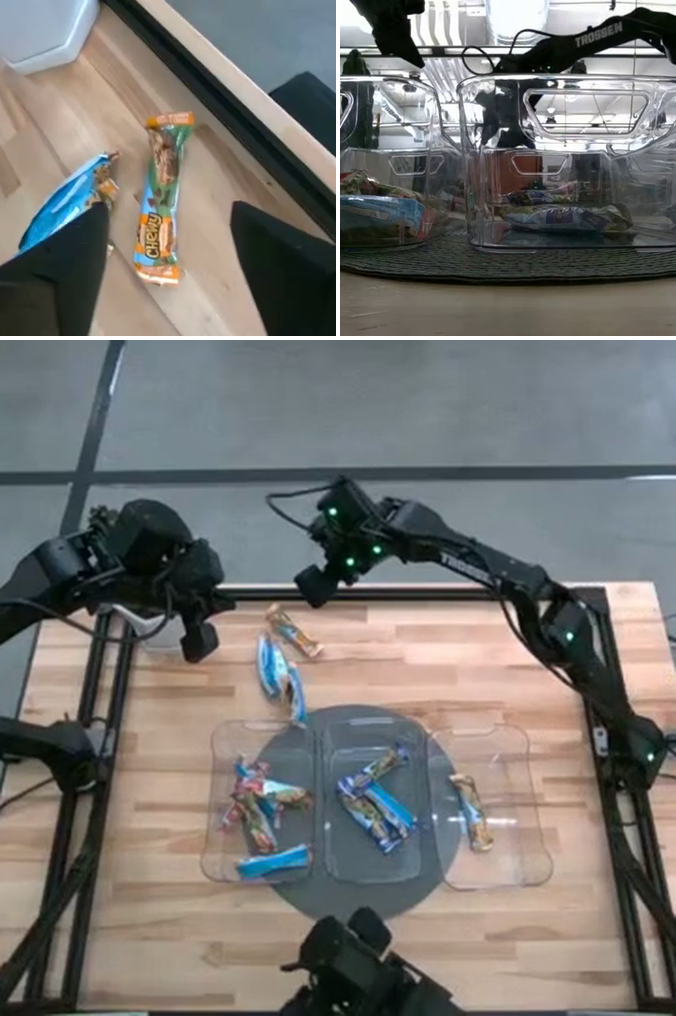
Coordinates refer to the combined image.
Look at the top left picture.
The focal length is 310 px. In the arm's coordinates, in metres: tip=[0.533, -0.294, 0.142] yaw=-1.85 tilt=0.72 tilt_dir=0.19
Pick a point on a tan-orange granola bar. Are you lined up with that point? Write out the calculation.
Tan-orange granola bar: at (163, 195)
Where the gripper would land if lowered vertically: (227, 235)
Gap right in the image ≈ -0.042 m
Gap up in the image ≈ 0.029 m
Image right, in the arm's axes = (cos(yaw), sin(yaw)) = (cos(-1.85), sin(-1.85)) = (-0.276, -0.961)
Image up, in the arm's axes = (-sin(yaw), cos(yaw)) = (0.961, -0.276)
Move = gap right × image right + gap up × image up = -0.042 × (-0.276, -0.961) + 0.029 × (0.961, -0.276) = (0.039, 0.032) m
Target = tip + move = (0.533, -0.294) + (0.039, 0.032) = (0.572, -0.262) m
Length of the move = √(0.039² + 0.032²) = 0.050 m
Lined up (within 0.02 m)? 0.050 ≥ 0.02, so no
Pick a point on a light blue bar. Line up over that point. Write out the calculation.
Light blue bar: at (67, 203)
Where the gripper would land if lowered vertically: (227, 235)
Gap right in the image ≈ -0.123 m
Gap up in the image ≈ 0.025 m
Image right, in the arm's axes = (cos(yaw), sin(yaw)) = (cos(-1.85), sin(-1.85)) = (-0.276, -0.961)
Image up, in the arm's axes = (-sin(yaw), cos(yaw)) = (0.961, -0.276)
Move = gap right × image right + gap up × image up = -0.123 × (-0.276, -0.961) + 0.025 × (0.961, -0.276) = (0.058, 0.111) m
Target = tip + move = (0.533, -0.294) + (0.058, 0.111) = (0.591, -0.183) m
Length of the move = √(0.058² + 0.111²) = 0.125 m
Already lined up (within 0.02 m)? 0.125 ≥ 0.02, so no
